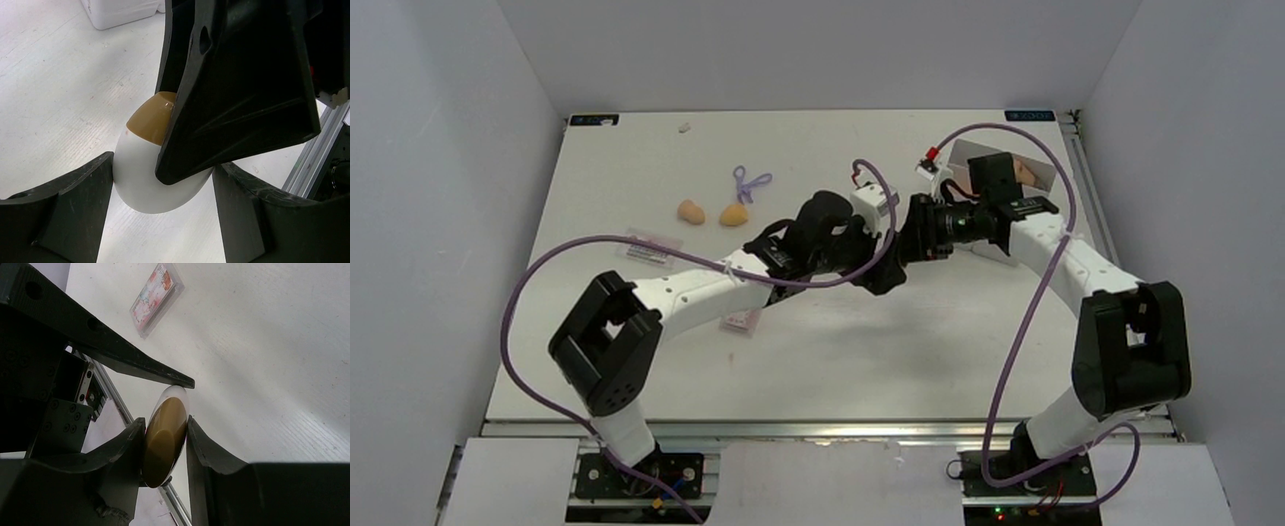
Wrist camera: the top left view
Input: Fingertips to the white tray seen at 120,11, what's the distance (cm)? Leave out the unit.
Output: 20.1
